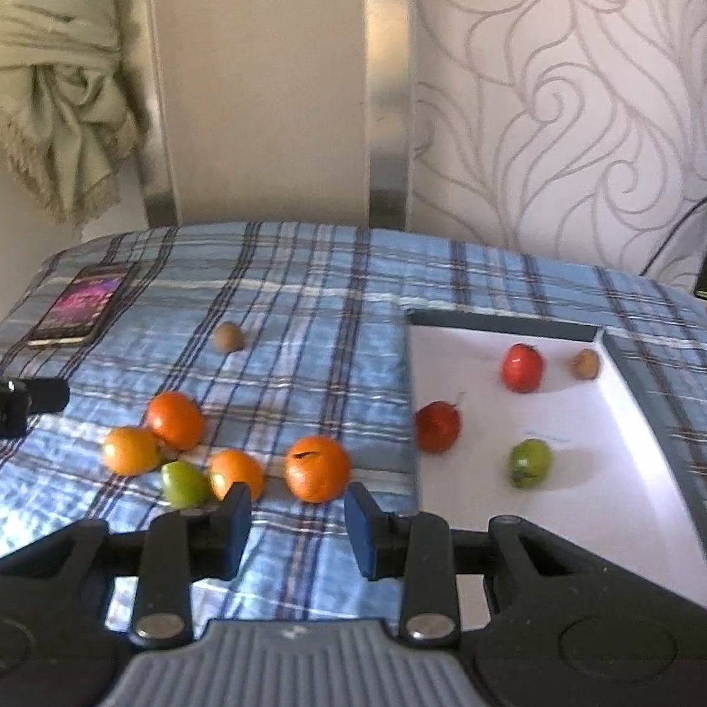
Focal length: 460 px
If the image is given a quarter turn clockwise, would the bigger orange at 318,465 end up below or above the red apple at 522,370? above
If a flashlight at the bigger orange at 318,465 were aimed straight at the red apple at 522,370, which way across the photo would its beam point, right or left? right
Which way, right or left, should the robot turn its wrist to bring the green fruit at 529,462 to the middle of the picture? right
